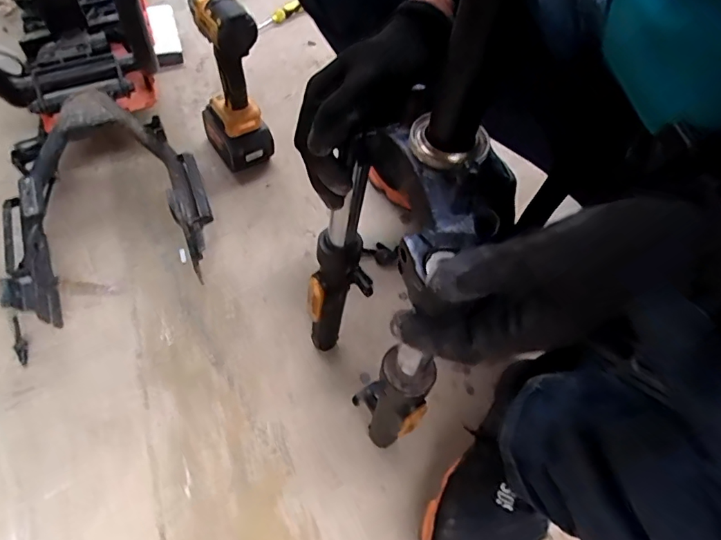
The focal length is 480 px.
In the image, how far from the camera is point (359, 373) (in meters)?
0.631

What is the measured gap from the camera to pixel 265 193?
0.760 m

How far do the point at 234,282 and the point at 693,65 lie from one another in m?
0.548

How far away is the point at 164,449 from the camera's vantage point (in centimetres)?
53.3

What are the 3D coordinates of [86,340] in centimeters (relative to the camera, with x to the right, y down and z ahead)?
(-35.7, 9.1, 59.7)

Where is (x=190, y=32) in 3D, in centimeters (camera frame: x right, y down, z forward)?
(-36.1, -50.2, 96.2)

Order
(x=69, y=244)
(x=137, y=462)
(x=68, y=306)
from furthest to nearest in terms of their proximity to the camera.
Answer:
(x=69, y=244)
(x=68, y=306)
(x=137, y=462)

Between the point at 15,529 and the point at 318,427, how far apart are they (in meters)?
0.331

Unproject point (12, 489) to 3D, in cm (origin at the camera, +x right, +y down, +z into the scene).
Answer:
(-37.8, 23.8, 49.8)

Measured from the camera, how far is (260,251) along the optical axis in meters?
0.708

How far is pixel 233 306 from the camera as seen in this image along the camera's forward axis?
650 millimetres

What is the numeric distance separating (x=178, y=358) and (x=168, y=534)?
192 millimetres

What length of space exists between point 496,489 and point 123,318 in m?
0.488

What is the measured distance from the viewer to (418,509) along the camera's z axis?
54.9 centimetres

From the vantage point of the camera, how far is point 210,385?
0.578 meters

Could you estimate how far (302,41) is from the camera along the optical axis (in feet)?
3.283

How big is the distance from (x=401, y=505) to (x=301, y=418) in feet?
0.470

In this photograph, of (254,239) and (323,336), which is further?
(254,239)

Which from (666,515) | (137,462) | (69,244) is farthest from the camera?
(69,244)

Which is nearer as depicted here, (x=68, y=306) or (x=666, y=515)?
(x=666, y=515)

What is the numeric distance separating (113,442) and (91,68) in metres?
0.524

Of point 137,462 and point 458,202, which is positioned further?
point 137,462

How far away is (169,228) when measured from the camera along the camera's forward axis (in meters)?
0.712
